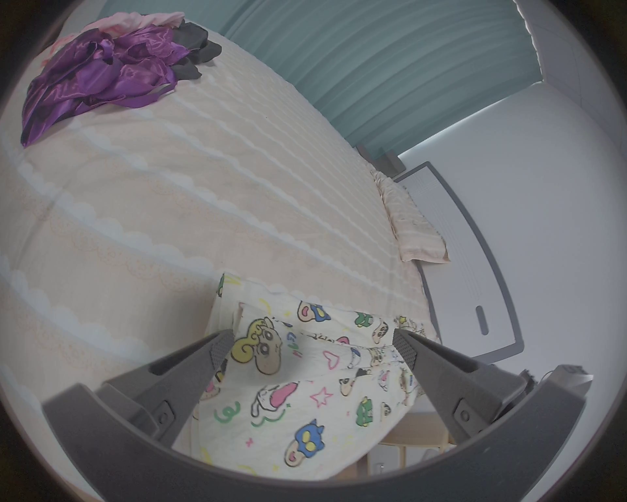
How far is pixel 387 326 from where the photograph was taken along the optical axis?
30.5 cm

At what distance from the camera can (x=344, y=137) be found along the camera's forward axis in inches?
53.23

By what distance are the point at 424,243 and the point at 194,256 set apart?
0.937 m

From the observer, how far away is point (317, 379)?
0.151m

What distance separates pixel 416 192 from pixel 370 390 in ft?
4.535

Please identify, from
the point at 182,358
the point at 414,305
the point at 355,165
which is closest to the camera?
the point at 182,358

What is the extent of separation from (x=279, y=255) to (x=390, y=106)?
1.621 metres

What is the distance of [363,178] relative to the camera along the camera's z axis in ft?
2.668

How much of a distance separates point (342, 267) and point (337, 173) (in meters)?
0.358

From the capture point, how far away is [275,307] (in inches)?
6.23

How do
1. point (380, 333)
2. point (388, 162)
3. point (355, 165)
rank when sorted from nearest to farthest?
point (380, 333)
point (355, 165)
point (388, 162)

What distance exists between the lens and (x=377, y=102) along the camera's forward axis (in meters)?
1.037

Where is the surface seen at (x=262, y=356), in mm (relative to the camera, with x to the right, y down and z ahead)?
(-37, 76, 108)

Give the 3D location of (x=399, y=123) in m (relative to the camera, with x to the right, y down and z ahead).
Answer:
(0.774, -1.144, 1.186)

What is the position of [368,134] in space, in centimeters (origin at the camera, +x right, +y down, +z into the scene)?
(51.3, -106.8, 132.6)

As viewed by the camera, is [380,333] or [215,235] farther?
[380,333]

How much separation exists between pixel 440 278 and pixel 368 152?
133.8 cm

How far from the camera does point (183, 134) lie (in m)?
0.156

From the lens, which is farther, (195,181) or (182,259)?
(195,181)

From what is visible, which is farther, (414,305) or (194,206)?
(414,305)

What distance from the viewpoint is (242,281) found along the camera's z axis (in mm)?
147

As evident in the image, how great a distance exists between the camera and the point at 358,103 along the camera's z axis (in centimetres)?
105.4

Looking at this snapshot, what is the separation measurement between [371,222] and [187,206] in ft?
1.723
